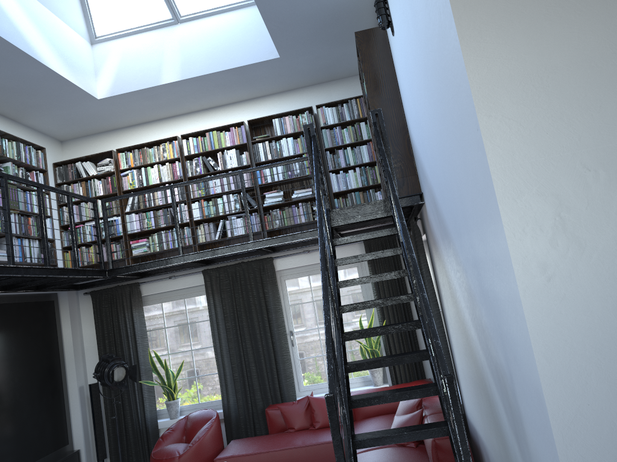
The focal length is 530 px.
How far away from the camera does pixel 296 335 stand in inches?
269

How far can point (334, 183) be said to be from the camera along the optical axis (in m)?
6.60

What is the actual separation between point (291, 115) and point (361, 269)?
7.16 ft

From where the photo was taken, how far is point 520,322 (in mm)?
2089

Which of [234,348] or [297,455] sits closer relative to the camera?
[297,455]

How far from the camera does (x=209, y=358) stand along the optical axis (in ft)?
22.7

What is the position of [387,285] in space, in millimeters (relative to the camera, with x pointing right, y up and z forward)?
(969, -929, 6531)

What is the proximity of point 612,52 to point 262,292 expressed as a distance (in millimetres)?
5193

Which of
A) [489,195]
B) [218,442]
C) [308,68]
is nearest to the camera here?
[489,195]

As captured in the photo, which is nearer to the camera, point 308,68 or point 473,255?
point 473,255

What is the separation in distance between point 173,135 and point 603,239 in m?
6.12

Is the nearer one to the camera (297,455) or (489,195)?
(489,195)

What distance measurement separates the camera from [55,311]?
6.76m

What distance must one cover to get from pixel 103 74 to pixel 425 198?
4171mm

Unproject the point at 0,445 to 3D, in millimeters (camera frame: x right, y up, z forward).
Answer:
(-3133, -2401, 5427)

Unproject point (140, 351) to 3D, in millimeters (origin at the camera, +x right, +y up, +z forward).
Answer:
(-2134, -1809, 6790)

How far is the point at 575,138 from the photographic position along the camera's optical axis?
2.07 m

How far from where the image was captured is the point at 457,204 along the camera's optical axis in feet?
9.90

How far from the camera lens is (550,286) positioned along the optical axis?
2011 mm

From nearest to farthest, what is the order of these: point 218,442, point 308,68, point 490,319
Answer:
point 490,319, point 218,442, point 308,68

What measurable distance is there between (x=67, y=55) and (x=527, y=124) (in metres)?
5.27

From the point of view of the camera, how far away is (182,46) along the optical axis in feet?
20.6

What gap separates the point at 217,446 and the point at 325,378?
1.52 metres
